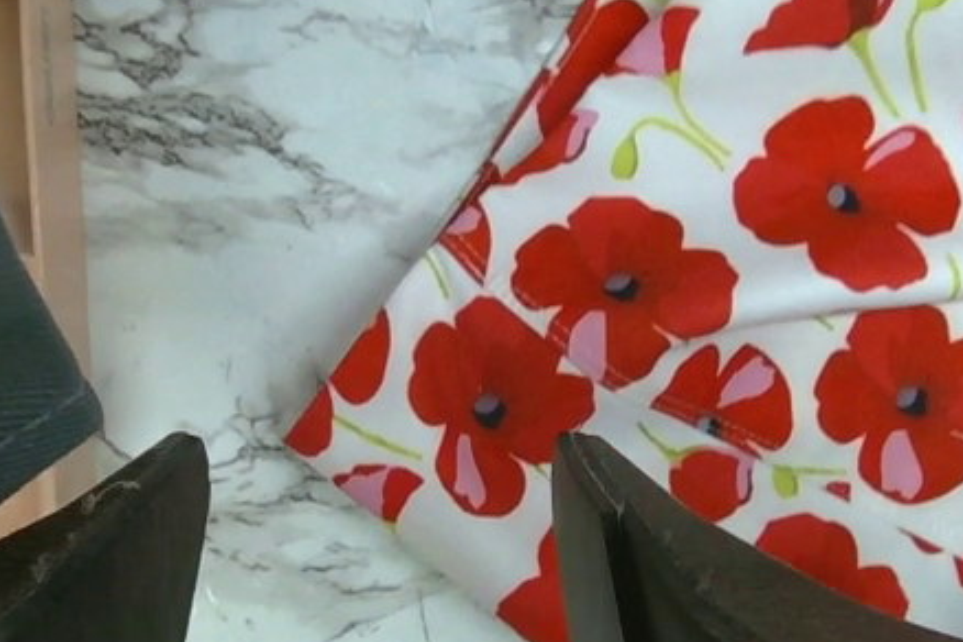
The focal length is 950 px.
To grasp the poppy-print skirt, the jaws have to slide right.
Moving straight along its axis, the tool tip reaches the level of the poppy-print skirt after 120 millimeters.
